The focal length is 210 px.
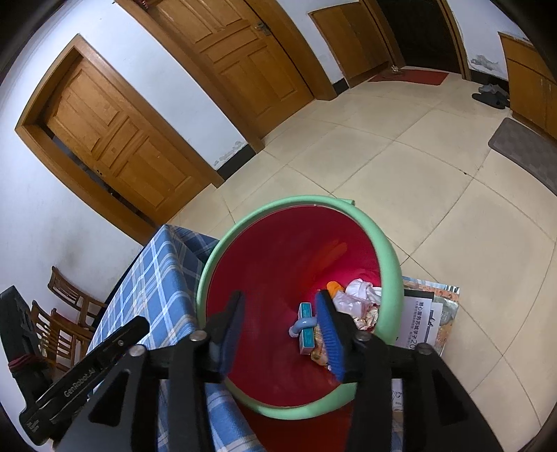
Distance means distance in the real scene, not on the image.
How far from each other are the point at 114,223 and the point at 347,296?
197.0cm

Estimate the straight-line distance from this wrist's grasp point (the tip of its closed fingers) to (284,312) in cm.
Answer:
27.7

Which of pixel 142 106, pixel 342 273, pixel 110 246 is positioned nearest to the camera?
pixel 342 273

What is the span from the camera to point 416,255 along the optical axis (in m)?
0.629

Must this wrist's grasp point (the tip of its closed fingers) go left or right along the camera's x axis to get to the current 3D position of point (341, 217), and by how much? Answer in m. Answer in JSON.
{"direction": "right", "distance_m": 0.065}

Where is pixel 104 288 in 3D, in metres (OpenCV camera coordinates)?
(-1.937, 0.518, 1.741)

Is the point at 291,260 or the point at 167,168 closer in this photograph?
the point at 291,260

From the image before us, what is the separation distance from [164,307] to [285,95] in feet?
6.887

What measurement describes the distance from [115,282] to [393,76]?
140.22 inches

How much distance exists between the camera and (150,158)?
1.557 m

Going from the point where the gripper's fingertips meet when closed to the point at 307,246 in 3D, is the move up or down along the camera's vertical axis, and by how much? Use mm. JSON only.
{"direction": "up", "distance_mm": 29}

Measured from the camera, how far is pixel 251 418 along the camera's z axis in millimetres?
152

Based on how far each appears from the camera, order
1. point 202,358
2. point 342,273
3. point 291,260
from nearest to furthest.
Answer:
point 202,358
point 291,260
point 342,273

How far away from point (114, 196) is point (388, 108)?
98.58 inches

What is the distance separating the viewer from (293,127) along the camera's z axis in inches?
65.53

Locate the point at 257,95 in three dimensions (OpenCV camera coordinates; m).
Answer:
(-0.202, -1.334, 1.606)

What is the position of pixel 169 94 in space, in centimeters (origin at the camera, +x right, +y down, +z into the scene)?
(-80.1, -107.5, 113.4)

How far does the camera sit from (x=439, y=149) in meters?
0.768

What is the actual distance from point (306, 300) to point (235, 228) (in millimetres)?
226

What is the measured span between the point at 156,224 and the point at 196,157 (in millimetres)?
933

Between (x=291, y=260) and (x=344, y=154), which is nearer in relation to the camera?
(x=291, y=260)

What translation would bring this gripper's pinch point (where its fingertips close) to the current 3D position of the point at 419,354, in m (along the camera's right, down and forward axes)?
(0.052, 0.006, -0.069)

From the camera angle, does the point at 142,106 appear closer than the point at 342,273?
No

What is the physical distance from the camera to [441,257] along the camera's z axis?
0.569m

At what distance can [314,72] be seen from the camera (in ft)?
4.860

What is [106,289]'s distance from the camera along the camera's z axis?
176.1 centimetres

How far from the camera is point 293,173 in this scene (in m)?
1.274
